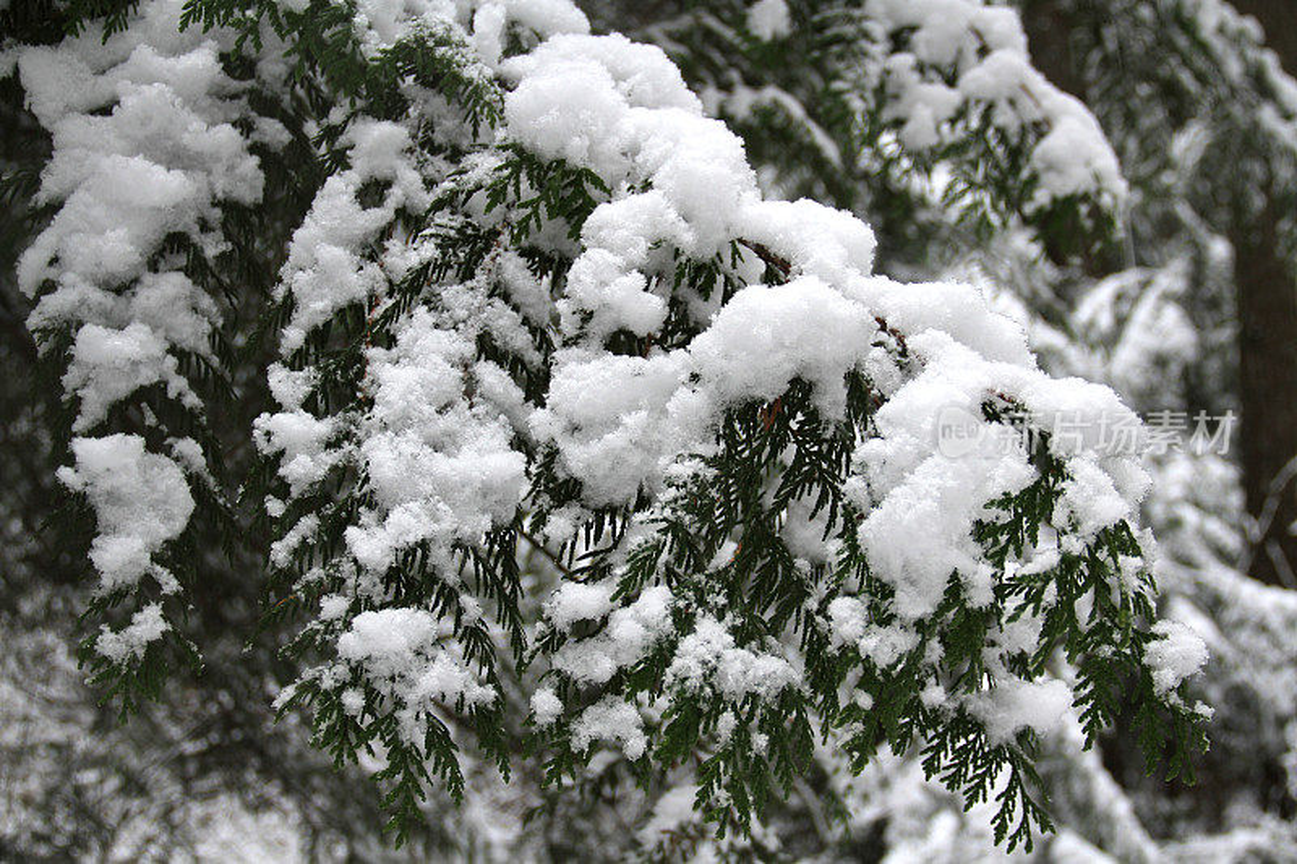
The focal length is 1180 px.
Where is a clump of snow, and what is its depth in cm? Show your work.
Position in the image: (128, 506)
Edges: (112, 435), (164, 589)
Size in pixels = √((164 - 112)² + (589 - 435)²) = 163 px
Physical size ≈ 8.5 cm
Distance = focal length · physical size / size in pixels = 1180 · 8.5 / 163 = 61.5 cm
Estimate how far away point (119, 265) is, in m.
0.650
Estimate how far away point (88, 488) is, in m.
0.616
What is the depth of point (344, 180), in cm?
67.0
